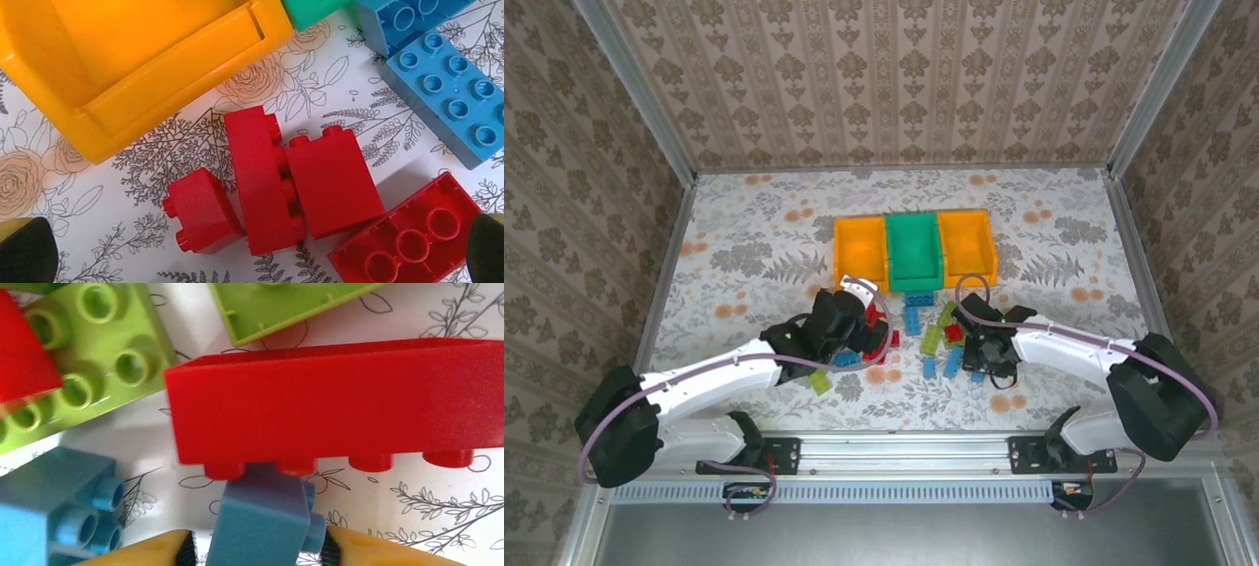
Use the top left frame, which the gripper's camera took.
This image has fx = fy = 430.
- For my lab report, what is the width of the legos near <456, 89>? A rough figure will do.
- 0.04 metres
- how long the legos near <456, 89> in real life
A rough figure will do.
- 0.06 metres
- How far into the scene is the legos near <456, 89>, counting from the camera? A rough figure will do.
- 0.20 metres
